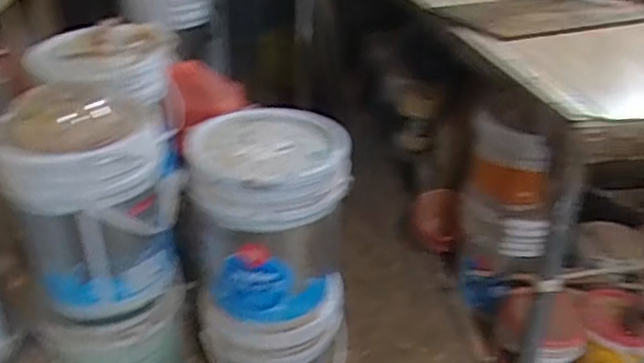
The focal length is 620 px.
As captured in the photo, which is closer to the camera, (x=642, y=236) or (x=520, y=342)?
(x=520, y=342)

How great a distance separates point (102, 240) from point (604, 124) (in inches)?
37.86

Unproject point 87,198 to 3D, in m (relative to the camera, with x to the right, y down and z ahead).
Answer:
(-0.433, 0.032, 1.164)

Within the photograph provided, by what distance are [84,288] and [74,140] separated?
308 mm

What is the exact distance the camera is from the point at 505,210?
1.688 meters

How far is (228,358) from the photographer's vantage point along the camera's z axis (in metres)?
1.311

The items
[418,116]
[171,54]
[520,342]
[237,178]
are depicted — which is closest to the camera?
[237,178]

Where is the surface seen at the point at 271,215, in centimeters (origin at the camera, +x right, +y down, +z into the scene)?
(-9.2, 6.2, 113.8)

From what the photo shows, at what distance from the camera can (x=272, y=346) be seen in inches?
50.77

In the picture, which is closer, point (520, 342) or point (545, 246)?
point (520, 342)

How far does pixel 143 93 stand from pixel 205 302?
1.968 ft

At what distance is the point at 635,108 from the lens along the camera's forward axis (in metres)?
1.193

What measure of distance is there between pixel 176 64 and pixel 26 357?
85.4cm

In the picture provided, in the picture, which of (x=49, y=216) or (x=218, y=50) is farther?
(x=218, y=50)

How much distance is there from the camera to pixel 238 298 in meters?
1.244

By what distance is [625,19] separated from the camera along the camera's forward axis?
153.8 cm

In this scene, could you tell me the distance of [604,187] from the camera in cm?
204.3

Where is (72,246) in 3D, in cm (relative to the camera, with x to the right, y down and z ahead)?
(-47.9, 12.4, 121.1)

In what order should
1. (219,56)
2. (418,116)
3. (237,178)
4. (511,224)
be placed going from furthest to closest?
(219,56)
(418,116)
(511,224)
(237,178)

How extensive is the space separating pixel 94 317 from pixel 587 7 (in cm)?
159.3

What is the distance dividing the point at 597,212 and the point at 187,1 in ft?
5.757

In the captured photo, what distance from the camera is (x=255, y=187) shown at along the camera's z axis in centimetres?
110.2

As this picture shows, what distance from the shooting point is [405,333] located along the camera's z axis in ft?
5.880
